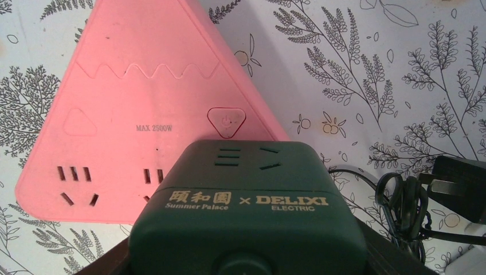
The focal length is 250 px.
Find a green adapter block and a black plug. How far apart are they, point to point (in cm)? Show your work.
Green adapter block: pixel (246, 223), depth ≈ 5.7 cm
Black plug: pixel (461, 183), depth ≈ 12.1 cm
Offset in the image plane ≈ 10.7 cm
Depth offset = 12.1 - 5.7 = 6.4 cm
Distance = sqrt(offset in the image plane^2 + depth offset^2) = sqrt(10.7^2 + 6.4^2) = 12.5 cm
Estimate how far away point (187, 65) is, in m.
0.101
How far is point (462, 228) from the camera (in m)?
0.149
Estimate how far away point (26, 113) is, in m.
0.146
